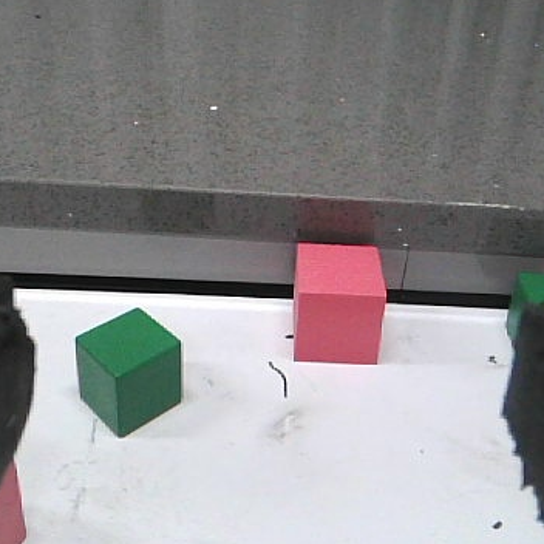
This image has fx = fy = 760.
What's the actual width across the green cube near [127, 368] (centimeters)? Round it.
7
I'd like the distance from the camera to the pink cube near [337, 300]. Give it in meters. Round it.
0.51
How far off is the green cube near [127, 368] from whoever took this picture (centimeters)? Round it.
45
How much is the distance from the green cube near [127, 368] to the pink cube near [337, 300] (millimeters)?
144
